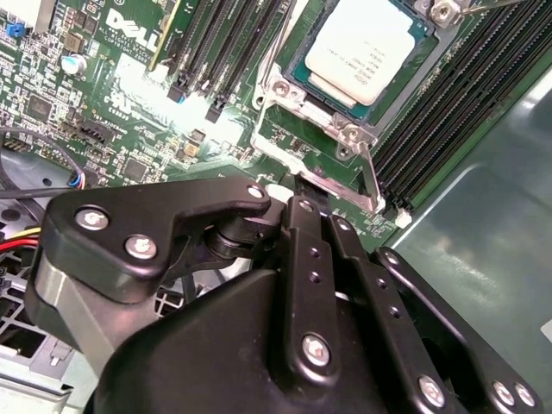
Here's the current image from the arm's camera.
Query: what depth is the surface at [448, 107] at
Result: 0.184 m
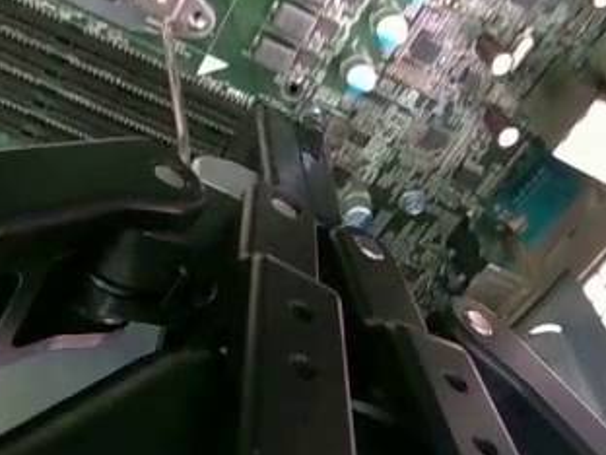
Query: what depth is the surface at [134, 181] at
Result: 0.104 m
